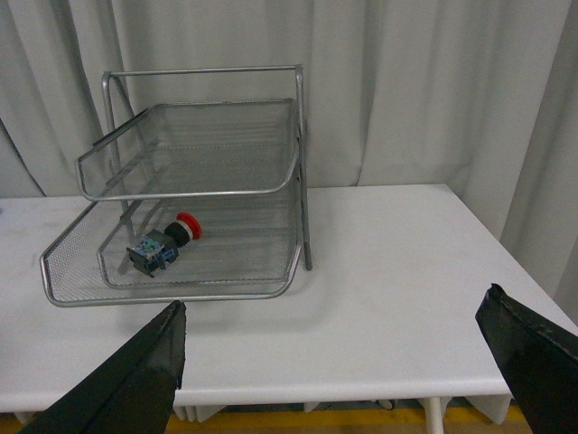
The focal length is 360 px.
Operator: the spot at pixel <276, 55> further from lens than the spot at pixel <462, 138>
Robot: No.
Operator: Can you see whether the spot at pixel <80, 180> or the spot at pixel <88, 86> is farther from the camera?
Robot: The spot at pixel <88, 86>, it's more distant.
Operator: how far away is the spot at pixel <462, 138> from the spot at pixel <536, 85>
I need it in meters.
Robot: 0.146 m
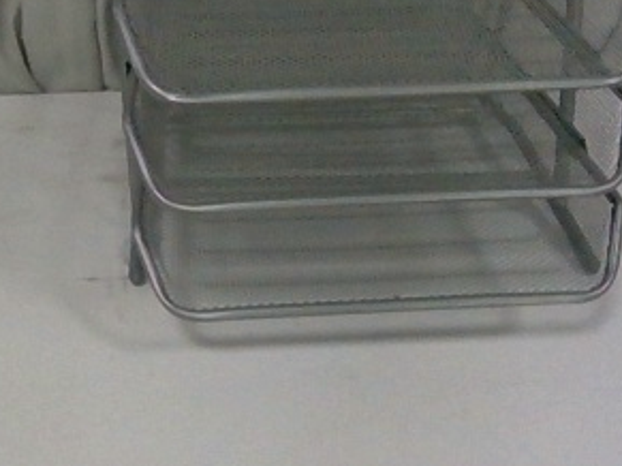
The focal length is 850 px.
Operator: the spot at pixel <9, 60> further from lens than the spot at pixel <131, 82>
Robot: Yes.
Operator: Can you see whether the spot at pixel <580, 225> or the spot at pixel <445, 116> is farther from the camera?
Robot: The spot at pixel <445, 116>, it's more distant.
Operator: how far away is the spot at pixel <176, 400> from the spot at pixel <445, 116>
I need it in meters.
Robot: 0.364 m
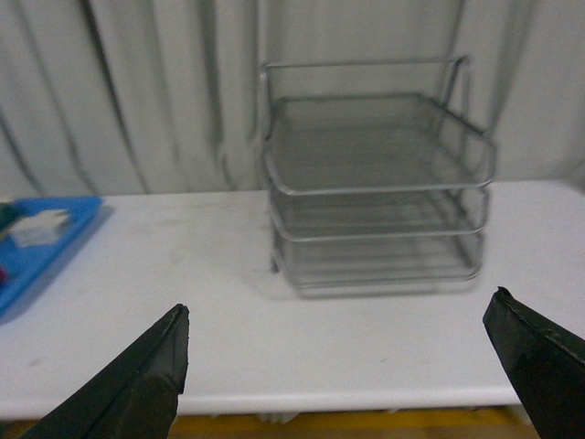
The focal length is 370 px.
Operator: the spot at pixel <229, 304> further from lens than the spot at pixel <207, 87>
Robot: No.
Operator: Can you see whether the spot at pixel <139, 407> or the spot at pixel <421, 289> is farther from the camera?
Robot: The spot at pixel <421, 289>, it's more distant.
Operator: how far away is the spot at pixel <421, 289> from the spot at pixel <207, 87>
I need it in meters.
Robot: 0.482 m
